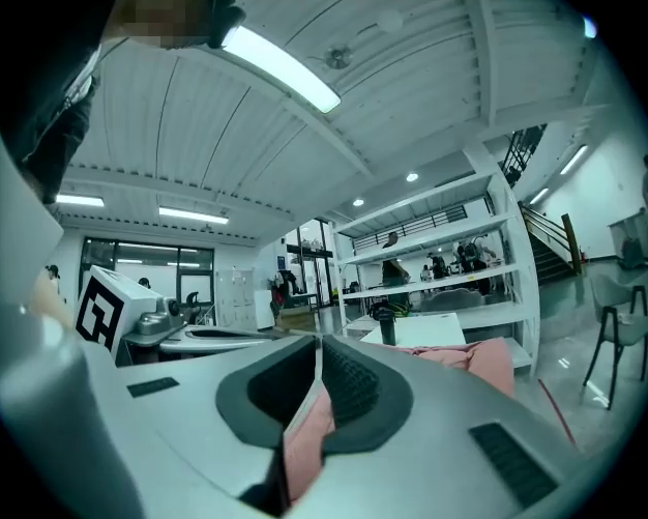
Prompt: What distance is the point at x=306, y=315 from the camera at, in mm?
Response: Looks like 3835 millimetres.

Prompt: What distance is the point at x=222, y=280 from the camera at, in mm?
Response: Looks like 3553 millimetres.

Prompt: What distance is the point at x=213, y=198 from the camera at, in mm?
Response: Looks like 2260 millimetres.

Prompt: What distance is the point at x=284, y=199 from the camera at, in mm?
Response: Looks like 2976 millimetres.

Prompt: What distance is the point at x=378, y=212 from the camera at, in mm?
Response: Looks like 1712 millimetres.

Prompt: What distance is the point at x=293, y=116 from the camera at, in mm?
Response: Looks like 1359 millimetres.

